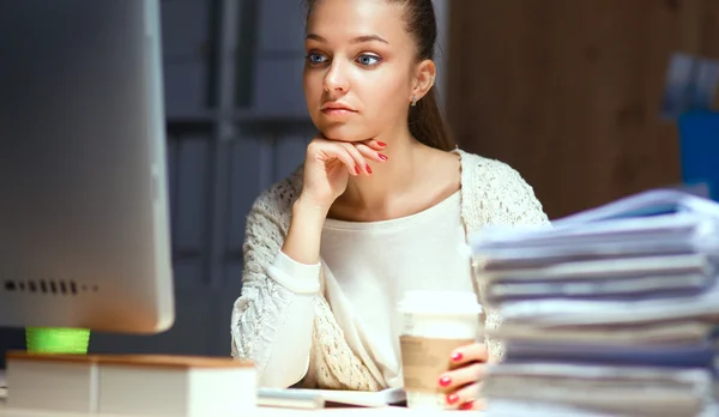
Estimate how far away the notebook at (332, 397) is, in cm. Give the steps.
Endpoints: (256, 398), (405, 398)
Physical size ≈ 15.1 cm
Size in pixels = 405 - 256 = 149 px
Focal length ≈ 1670 px
Distance = focal length × physical size / size in pixels = 1670 × 15.1 / 149 = 169.2 cm
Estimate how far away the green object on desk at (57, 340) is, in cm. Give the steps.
Endpoints: (25, 339), (89, 341)
Physical size ≈ 6.8 cm
Size in pixels = √((89 - 25)² + (341 - 339)²) = 64 px
Distance = focal length × physical size / size in pixels = 1670 × 6.8 / 64 = 177.4 cm
